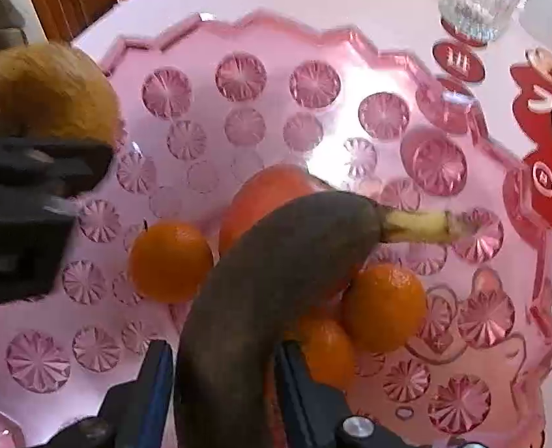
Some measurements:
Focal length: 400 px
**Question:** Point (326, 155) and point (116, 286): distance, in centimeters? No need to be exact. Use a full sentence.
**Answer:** Point (326, 155) and point (116, 286) are 14 cm apart.

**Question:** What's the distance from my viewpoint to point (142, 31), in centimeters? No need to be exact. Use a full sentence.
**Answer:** Point (142, 31) is at a depth of 30 cm.

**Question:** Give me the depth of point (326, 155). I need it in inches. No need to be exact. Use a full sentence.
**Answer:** From the lens, point (326, 155) is about 9 in away.

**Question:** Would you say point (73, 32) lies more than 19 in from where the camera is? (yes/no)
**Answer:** yes

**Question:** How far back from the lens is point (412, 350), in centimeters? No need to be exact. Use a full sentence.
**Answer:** From the viewpoint of this photo, point (412, 350) is 18 cm away.

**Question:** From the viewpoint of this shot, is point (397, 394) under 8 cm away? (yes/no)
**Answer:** no

